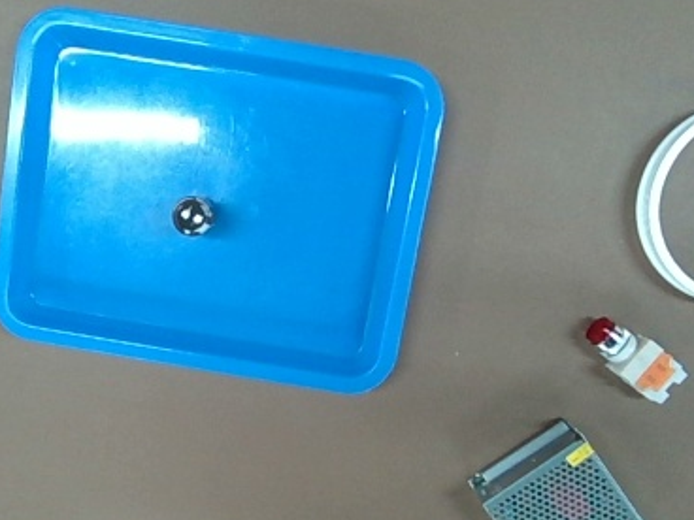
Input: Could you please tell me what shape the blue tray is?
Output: The blue tray is a rectangle with rounded corners.
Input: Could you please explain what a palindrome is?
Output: A palindrome is a word or phrase that reads the same forwards and backwards, such as "level".
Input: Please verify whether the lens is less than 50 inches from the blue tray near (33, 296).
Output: Yes
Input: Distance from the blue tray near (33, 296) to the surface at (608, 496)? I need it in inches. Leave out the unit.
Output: 19.9
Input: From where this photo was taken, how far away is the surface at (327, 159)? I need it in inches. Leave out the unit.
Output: 23.8
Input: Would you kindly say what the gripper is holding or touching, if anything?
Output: No gripper is visible in the photo, and nothing can be seen being held.
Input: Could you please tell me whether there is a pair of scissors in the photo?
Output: No, there isn't.
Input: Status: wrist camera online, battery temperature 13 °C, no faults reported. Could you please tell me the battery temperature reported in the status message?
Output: It is 13 °C.
